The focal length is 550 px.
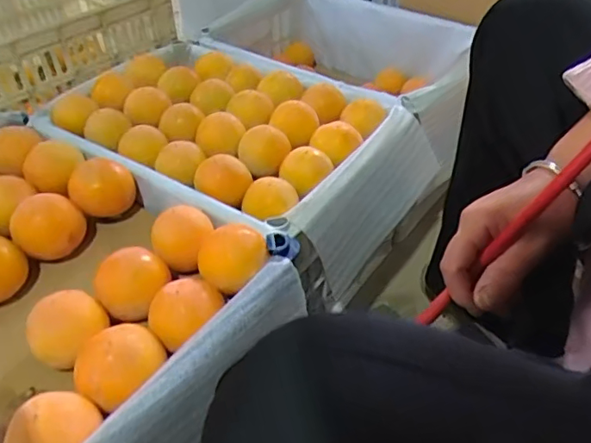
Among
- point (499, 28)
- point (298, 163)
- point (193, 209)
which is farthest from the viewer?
point (298, 163)

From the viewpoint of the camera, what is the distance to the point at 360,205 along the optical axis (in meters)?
0.622

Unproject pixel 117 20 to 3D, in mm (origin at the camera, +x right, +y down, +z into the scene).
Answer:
(-289, -327, 894)

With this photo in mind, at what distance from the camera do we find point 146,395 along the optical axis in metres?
0.400

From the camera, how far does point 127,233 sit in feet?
2.000

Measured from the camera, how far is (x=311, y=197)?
0.576 meters

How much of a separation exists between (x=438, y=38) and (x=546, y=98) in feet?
1.721

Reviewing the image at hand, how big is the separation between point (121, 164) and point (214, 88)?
19.9cm

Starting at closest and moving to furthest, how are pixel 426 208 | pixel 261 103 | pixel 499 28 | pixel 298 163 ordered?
1. pixel 499 28
2. pixel 298 163
3. pixel 261 103
4. pixel 426 208

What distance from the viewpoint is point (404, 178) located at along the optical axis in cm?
69.1

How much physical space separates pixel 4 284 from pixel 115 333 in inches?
6.33

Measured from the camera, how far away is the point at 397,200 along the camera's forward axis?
678 mm

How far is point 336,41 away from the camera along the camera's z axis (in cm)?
102.5

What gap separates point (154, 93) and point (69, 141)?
0.417 feet

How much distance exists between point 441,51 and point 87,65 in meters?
0.598

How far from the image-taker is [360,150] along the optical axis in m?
0.627

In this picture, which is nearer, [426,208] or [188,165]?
[188,165]

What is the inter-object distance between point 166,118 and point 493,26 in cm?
39.5

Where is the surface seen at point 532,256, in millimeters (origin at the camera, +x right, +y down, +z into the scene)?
(159, 23, 369)

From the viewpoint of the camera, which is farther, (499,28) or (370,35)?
(370,35)

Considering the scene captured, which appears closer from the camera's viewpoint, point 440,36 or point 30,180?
point 30,180

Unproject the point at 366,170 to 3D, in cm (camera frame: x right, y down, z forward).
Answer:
(8.1, -5.9, 62.9)

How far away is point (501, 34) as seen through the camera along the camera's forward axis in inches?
18.33
